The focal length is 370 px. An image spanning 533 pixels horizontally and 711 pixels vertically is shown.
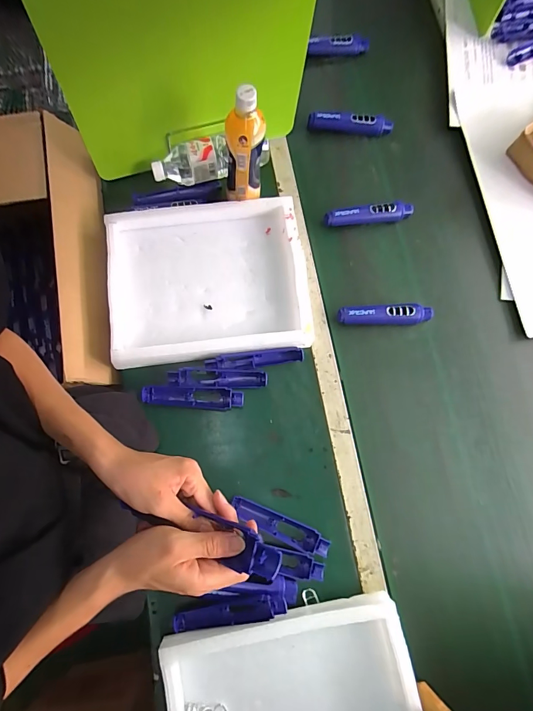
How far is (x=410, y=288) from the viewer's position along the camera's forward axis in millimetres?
740

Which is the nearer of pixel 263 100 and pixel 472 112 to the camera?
pixel 263 100

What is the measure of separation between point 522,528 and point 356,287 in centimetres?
49.7

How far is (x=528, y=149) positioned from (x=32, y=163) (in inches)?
37.13

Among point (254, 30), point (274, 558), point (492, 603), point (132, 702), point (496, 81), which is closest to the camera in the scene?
point (274, 558)

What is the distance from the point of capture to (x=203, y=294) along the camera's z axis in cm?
69.0

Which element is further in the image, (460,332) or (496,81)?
(496,81)

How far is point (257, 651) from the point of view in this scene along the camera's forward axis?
495 millimetres

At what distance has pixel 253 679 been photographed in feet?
1.600

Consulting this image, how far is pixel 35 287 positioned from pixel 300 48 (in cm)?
77.4

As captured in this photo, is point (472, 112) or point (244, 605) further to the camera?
point (472, 112)

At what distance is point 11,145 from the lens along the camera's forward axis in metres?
0.711

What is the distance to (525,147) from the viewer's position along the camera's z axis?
0.809 metres

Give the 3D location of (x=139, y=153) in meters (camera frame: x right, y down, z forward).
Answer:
(-0.251, -0.378, 0.746)

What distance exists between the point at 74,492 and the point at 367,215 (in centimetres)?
69.8

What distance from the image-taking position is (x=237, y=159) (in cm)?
65.8

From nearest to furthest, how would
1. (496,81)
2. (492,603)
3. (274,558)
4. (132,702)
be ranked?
(274,558) < (492,603) < (132,702) < (496,81)

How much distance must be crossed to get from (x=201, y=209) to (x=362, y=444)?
526mm

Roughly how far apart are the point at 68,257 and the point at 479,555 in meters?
0.887

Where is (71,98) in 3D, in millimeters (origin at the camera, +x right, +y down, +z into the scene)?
(-318, -404, 622)

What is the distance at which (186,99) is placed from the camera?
646mm

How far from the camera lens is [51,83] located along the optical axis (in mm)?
832

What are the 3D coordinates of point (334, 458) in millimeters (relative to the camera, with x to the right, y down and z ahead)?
(114, 186, 634)
